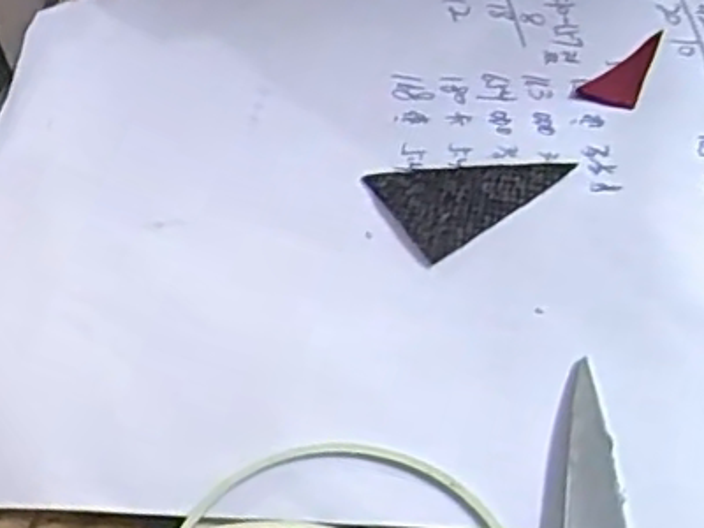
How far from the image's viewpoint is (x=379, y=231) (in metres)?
0.185

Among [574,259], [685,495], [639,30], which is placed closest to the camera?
[685,495]

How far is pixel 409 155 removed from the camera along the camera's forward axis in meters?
0.193

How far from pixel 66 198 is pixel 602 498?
12.0 centimetres

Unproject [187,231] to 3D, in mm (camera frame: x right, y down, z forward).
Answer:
(-32, -6, 192)

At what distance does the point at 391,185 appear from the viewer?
0.187 meters

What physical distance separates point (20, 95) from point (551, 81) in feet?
0.387

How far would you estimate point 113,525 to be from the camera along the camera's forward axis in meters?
0.168

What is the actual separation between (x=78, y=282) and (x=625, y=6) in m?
0.127

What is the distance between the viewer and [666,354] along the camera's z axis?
168mm

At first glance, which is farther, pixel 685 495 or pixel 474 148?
pixel 474 148

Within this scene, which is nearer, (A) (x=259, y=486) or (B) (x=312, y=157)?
(A) (x=259, y=486)

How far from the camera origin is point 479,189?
0.185 meters

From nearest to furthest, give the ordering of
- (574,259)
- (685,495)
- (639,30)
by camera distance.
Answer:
(685,495), (574,259), (639,30)

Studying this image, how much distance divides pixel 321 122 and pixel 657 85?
68 mm

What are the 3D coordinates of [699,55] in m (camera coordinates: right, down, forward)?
(0.071, -0.043, 0.202)

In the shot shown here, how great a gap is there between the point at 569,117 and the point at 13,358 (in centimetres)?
11.6

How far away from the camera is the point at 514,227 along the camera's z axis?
18.3cm

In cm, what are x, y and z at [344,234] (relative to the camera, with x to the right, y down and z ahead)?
(-0.1, -0.5, 18.6)

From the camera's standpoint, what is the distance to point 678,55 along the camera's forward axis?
0.203 m

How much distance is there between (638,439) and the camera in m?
0.161

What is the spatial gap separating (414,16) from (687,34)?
0.188 ft
